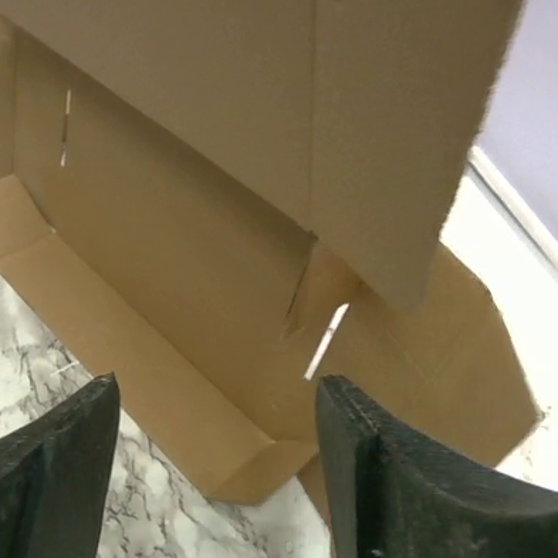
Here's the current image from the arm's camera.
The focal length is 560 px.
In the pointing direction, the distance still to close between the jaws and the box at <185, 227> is 7 inches.
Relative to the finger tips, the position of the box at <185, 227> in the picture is higher.
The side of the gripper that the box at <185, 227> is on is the left.
